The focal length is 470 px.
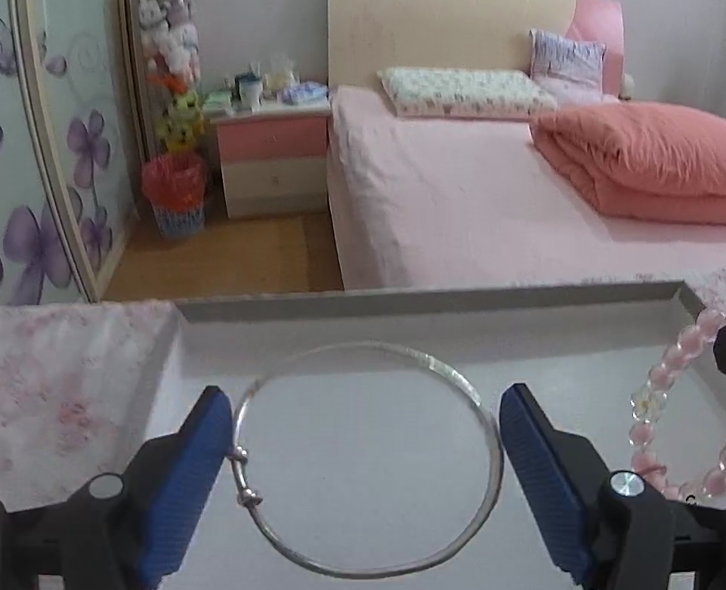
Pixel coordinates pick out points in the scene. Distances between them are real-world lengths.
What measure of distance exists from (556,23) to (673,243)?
1418 mm

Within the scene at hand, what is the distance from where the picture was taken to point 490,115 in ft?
5.210

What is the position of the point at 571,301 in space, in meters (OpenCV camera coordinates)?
(0.127, 0.005, 0.263)

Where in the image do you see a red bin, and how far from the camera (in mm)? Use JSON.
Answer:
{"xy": [174, 193], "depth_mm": 1656}

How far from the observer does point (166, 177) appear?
163.9 centimetres

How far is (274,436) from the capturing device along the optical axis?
210 millimetres

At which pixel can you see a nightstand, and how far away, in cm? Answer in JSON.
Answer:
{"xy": [270, 155], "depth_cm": 173.9}

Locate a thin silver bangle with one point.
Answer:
[369, 458]

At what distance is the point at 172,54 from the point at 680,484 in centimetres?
196.5

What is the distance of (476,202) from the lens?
108.4 cm

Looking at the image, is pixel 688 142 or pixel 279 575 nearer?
pixel 279 575

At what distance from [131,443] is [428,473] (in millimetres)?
131

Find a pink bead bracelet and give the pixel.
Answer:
(681, 421)

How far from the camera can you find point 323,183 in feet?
6.039

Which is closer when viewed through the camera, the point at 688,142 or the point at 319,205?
the point at 688,142

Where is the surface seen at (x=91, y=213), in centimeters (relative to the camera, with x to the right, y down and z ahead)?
(-95.9, -28.0, 142.2)

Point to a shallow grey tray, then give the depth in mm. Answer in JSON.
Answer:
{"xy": [429, 306], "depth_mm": 256}

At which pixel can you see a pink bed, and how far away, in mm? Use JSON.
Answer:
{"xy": [482, 193], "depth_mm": 1123}

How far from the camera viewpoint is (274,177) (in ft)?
5.891

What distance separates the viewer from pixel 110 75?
1.504 m

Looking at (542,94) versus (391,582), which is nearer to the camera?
(391,582)

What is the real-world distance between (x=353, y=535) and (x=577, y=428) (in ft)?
0.410

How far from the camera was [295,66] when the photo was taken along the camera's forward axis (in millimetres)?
1873
